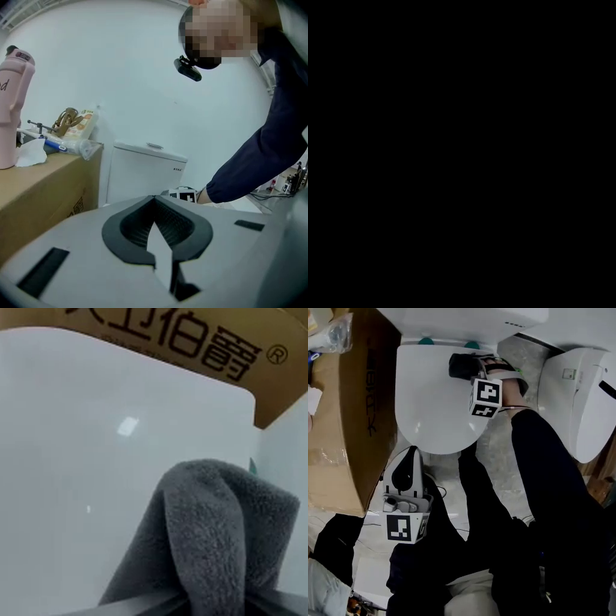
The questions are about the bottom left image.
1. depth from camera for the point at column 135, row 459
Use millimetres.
The depth is 208 millimetres.
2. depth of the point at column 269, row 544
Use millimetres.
88 millimetres.
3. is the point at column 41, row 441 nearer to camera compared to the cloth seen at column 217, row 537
No
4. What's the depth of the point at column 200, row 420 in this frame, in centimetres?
It's roughly 21.9 centimetres from the lens.
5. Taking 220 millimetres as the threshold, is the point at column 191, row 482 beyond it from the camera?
No
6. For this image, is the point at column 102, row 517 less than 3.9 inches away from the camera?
No
